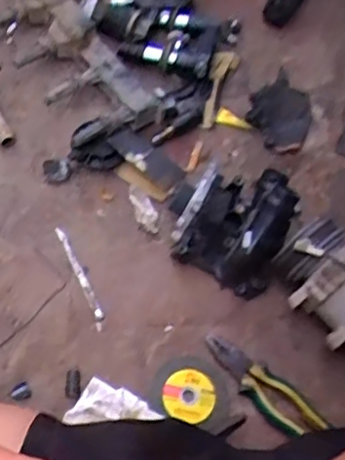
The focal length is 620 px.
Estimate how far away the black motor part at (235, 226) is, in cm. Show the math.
Opposite edges: (272, 168), (224, 287)
Real size ~ 17.6 cm
Size in the image = sqrt((272 - 224)**2 + (287 - 168)**2) = 128 px
Distance from the camera = focal length * real size / size in the image = 620 * 17.6 / 128 = 85.2 cm
